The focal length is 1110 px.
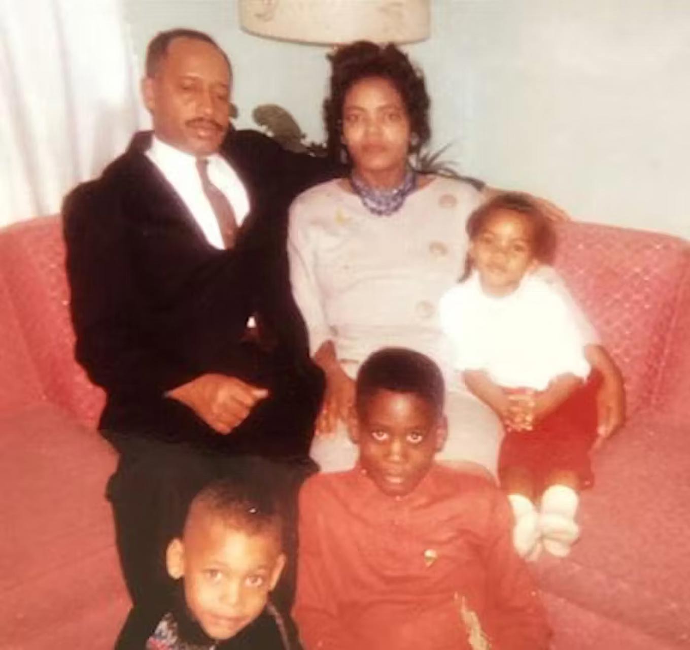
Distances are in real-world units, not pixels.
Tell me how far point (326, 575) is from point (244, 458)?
13.6 inches

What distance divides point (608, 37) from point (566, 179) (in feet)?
1.34

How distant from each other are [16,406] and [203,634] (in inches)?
38.1

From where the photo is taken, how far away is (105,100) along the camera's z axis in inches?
111

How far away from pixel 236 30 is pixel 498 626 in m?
2.07

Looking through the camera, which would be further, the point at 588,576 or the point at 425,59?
the point at 425,59

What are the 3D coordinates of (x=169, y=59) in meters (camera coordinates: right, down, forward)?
(-0.34, -0.52, 2.16)

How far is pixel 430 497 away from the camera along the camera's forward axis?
1.76 m

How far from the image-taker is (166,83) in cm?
216

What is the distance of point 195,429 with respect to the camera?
202 cm

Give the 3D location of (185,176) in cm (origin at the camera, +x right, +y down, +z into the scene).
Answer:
(-32, -29, 219)

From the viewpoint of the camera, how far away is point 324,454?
2.04 m

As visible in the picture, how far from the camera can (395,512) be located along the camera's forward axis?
5.74 ft

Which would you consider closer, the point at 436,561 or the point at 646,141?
the point at 436,561

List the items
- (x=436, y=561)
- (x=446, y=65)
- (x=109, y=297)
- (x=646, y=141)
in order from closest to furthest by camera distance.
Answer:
(x=436, y=561) → (x=109, y=297) → (x=646, y=141) → (x=446, y=65)

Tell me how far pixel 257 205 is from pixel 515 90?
45.1 inches

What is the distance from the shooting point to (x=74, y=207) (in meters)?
2.14

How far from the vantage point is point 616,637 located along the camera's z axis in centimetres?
188

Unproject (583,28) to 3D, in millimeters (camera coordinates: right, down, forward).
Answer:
(617, -766, 2863)

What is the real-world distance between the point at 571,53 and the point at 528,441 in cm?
131

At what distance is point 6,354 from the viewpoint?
2340 millimetres

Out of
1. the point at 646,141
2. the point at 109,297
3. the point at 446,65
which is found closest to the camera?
the point at 109,297

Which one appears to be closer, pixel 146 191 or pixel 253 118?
pixel 146 191
